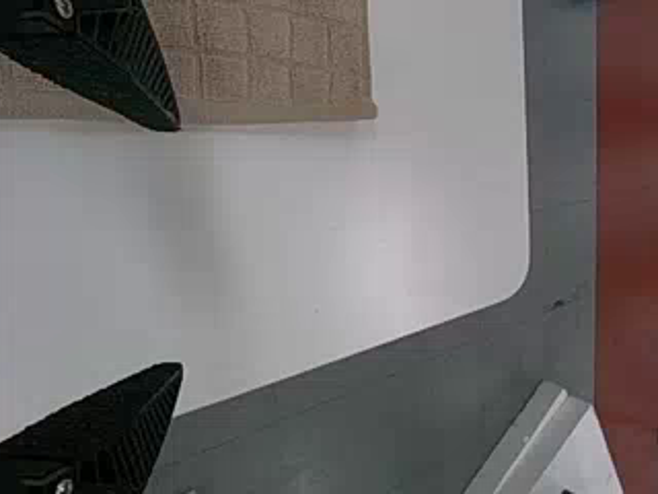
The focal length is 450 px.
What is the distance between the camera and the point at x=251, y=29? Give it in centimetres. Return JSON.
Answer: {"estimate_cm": 27.3}
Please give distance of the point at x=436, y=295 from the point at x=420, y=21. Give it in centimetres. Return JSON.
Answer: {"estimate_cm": 21.7}
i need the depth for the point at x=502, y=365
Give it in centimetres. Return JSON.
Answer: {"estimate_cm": 167.0}
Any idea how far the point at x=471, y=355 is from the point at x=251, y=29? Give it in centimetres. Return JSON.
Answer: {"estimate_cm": 151.7}
